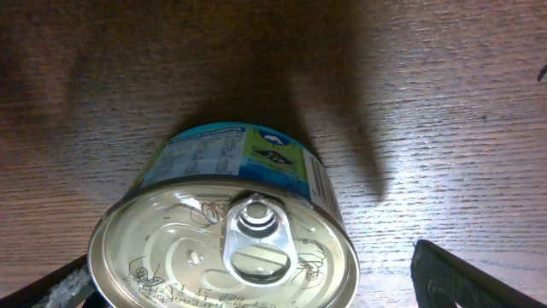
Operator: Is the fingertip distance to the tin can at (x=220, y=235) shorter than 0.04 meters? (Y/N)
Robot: Y
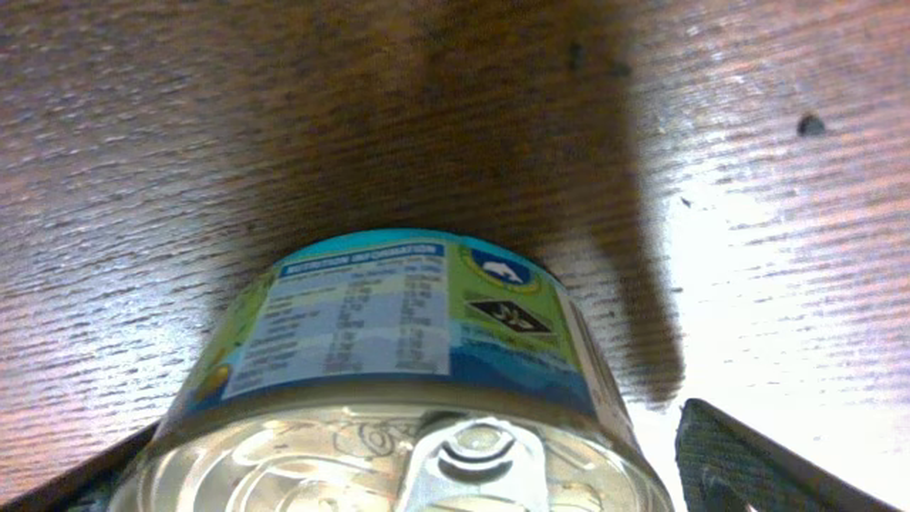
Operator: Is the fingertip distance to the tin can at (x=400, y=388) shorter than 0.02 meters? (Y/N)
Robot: N
